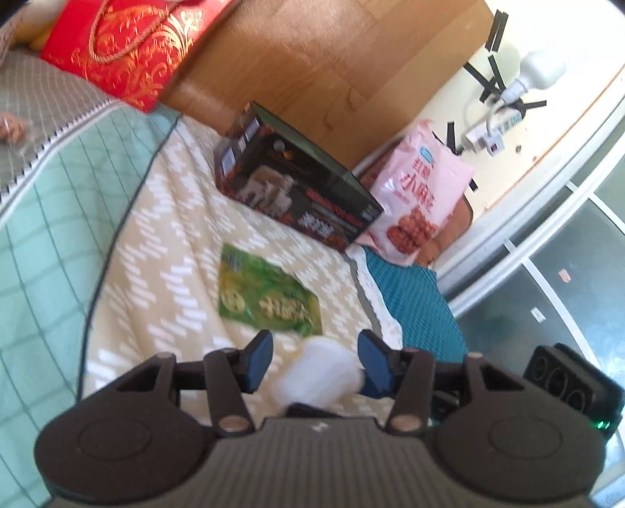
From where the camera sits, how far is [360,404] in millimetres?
213

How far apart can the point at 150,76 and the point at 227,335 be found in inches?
12.66

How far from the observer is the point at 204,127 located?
1.155 feet

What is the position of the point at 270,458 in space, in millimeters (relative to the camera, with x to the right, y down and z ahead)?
(-10, 38, 49)

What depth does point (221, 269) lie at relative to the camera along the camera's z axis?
0.204m

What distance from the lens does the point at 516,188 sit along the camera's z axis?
665 mm

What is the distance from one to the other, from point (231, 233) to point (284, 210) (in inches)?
3.56

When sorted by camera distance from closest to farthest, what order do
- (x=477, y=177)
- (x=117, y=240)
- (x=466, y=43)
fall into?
(x=117, y=240), (x=466, y=43), (x=477, y=177)

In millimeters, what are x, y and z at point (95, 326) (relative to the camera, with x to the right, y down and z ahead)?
(-99, 26, 99)

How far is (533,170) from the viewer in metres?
0.631

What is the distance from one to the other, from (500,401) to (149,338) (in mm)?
152

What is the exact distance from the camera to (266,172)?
279 mm

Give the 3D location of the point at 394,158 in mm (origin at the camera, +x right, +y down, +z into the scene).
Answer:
(121, -178, 439)

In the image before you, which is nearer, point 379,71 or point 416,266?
point 379,71

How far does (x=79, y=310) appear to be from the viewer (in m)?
0.097

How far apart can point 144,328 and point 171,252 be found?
0.062m

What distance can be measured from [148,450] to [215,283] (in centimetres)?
15.4

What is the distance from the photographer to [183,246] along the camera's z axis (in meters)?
0.177

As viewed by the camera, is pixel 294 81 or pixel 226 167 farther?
pixel 294 81

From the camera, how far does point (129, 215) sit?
16.6 centimetres

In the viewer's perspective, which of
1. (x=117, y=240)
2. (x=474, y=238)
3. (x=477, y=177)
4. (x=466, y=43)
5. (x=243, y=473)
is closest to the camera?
(x=243, y=473)

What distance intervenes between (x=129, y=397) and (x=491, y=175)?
2.645 feet
